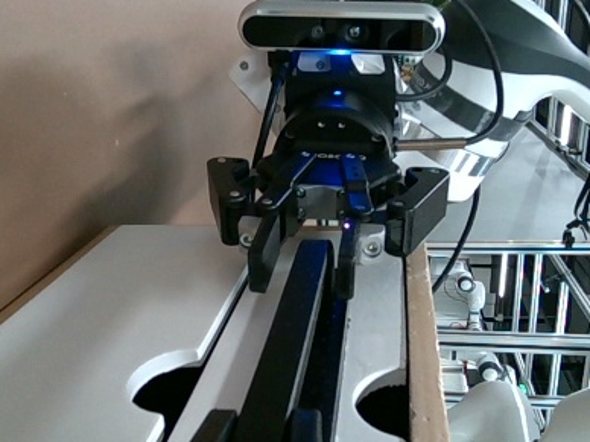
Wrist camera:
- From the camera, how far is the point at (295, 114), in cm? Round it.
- The point at (295, 114) lies at roughly 33cm from the camera.
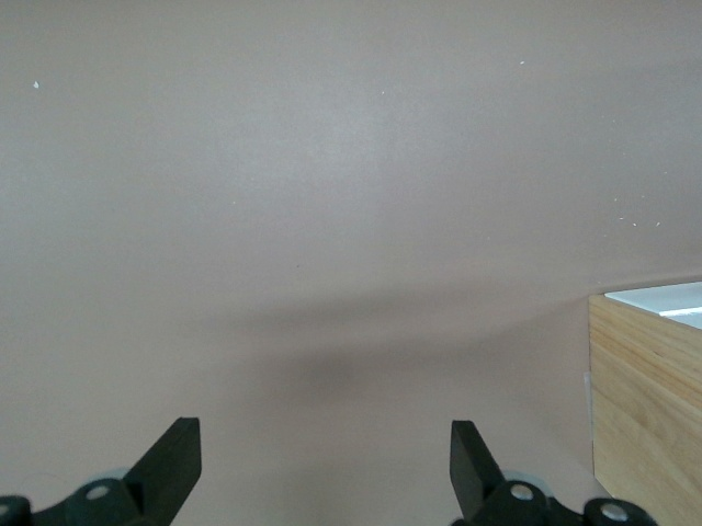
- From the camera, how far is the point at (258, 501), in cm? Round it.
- The point at (258, 501) lies at roughly 58cm from the camera.
